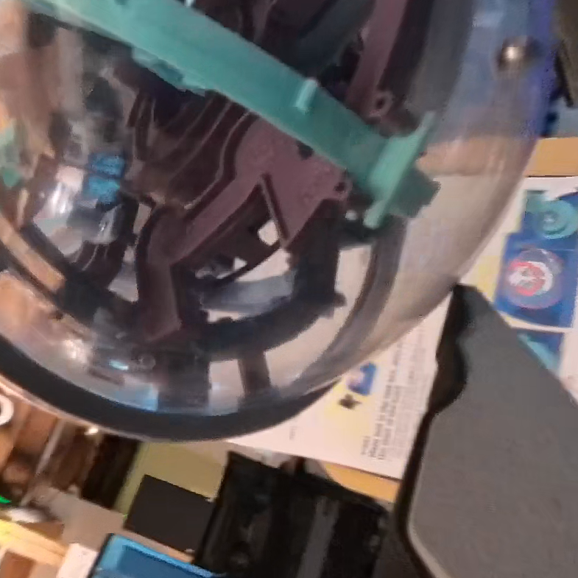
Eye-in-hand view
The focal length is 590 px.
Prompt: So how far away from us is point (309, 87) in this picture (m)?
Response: 0.096 m, roughly.

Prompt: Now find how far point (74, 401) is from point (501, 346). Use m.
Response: About 0.076 m, straight-line.

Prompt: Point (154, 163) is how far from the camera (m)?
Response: I'd estimate 0.098 m.

